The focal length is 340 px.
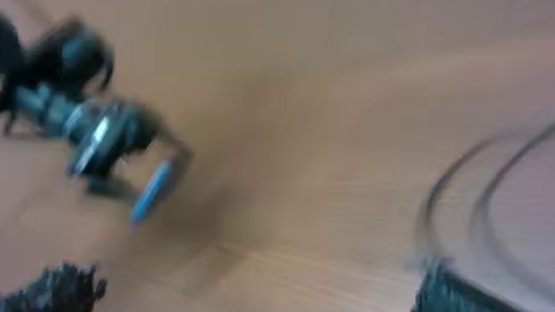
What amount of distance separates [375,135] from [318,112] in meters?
0.123

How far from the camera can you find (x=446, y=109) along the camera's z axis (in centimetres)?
45.7

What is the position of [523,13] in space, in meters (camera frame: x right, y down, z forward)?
(0.324, -0.189, 0.464)

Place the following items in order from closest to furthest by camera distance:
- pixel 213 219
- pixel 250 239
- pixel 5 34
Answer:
1. pixel 5 34
2. pixel 250 239
3. pixel 213 219

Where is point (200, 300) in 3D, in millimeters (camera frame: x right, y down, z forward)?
(-101, 189, 435)

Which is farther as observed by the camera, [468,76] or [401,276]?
[468,76]

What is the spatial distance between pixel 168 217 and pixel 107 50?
0.297m

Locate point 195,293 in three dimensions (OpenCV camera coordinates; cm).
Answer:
(-11.1, 18.6, 44.6)

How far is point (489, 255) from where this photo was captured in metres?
0.322

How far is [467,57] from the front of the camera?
50.2 cm

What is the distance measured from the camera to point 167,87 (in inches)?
35.16

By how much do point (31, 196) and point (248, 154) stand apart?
653mm

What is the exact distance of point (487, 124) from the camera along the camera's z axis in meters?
0.414

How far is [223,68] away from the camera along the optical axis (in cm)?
75.4

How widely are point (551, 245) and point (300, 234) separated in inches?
9.73

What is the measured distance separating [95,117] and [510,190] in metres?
0.442

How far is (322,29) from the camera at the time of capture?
58.8 centimetres

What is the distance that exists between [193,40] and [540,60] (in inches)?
23.47

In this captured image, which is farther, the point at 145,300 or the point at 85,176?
the point at 145,300

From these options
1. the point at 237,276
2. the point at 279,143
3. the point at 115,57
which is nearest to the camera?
the point at 237,276

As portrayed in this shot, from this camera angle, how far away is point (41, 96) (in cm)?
34.8

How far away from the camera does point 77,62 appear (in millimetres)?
374

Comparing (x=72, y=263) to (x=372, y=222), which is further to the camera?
(x=72, y=263)
